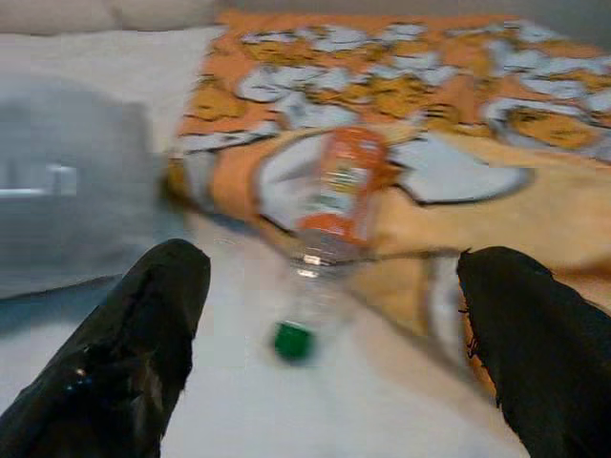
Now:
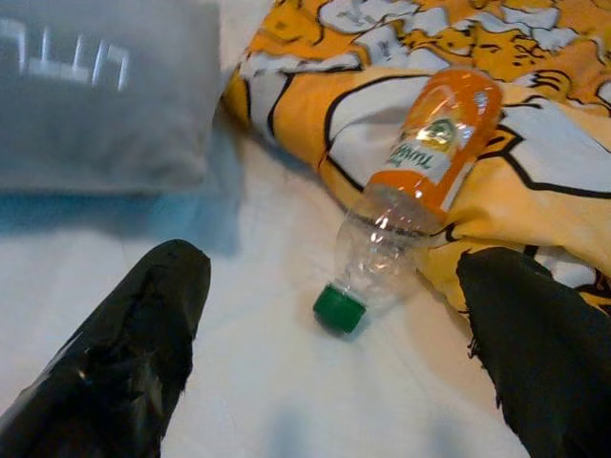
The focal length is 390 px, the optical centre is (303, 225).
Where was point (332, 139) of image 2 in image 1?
[263, 198]
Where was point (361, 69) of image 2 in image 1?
[276, 134]
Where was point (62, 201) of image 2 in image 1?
[24, 303]
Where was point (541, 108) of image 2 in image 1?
[424, 140]
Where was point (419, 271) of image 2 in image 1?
[353, 293]
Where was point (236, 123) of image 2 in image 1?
[176, 200]
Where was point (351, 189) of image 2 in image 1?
[286, 237]
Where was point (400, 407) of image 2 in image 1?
[361, 414]
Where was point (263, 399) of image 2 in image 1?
[241, 436]
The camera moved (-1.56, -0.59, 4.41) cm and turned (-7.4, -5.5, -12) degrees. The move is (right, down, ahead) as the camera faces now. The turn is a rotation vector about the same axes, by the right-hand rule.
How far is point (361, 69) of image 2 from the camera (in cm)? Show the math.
In image 1: (276, 134)
Lens distortion: small
With the camera's turn undone = (276, 134) rotated by (7.4, 5.5, 12) degrees = (339, 79)
Disparity in x = 339 − 361 = -22 px
Pixels from centre = 339 − 303 = 36 px
Depth = (focal length × move right − pixels from centre × move ahead) ÷ disparity = (390 × (-1.56) − 36 × 4.41) ÷ (-22) = (-608.4 − 158.76) ÷ (-22) = -767.16 ÷ (-22) = 34.9 cm
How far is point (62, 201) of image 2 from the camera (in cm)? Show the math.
In image 1: (24, 303)
Lens distortion: small
With the camera's turn undone = (24, 303) rotated by (7.4, 5.5, 12) degrees = (75, 197)
Disparity in x = 75 − 62 = 13 px
Pixels from centre = 75 − 303 = -228 px
Depth = (focal length × move right − pixels from centre × move ahead) ÷ disparity = (390 × (-1.56) − (-228) × 4.41) ÷ 13 = (-608.4 − (-1005.48)) ÷ 13 = 397.08 ÷ 13 = 30.5 cm
